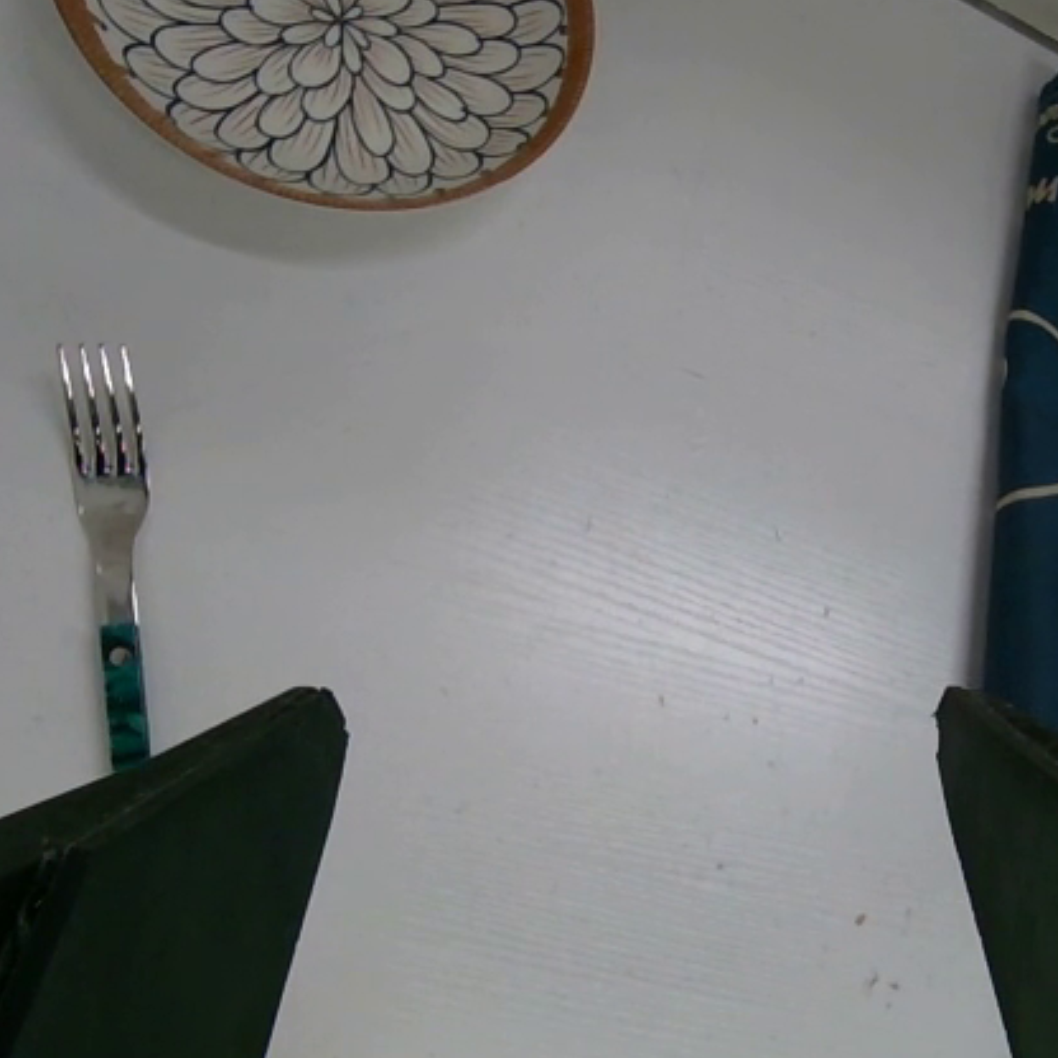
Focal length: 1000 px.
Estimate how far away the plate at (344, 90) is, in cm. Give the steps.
True span ≈ 17.6 cm
Opposite edges: (115, 92), (581, 92)
Span in the image = 581 - 115 = 466 px
Depth = focal length * true span / span in the image = 1000 * 17.6 / 466 = 37.8 cm
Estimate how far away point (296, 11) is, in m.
0.41
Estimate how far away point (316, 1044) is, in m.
0.35
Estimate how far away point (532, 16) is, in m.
0.43
